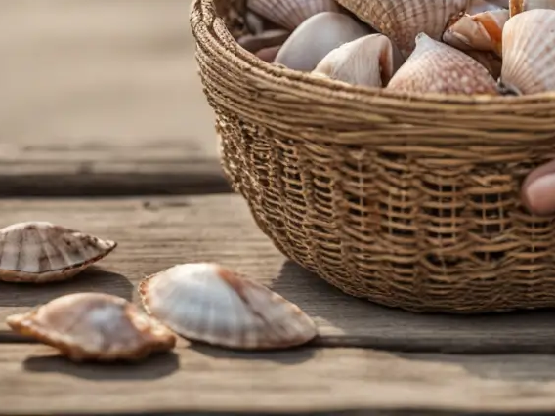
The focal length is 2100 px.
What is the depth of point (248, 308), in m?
0.728
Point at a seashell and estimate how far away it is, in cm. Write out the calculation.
Position in the image: (224, 309)
Edges: (139, 285), (315, 333)
Span in the image = √((315 − 139)² + (333 − 285)²) = 182 px
Actual span ≈ 6.3 cm
Depth = focal length × actual span / span in the image = 2100 × 6.3 / 182 = 72.7 cm
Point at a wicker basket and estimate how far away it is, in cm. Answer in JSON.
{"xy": [448, 150], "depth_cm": 70.5}
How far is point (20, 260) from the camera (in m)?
0.781
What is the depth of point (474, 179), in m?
0.712
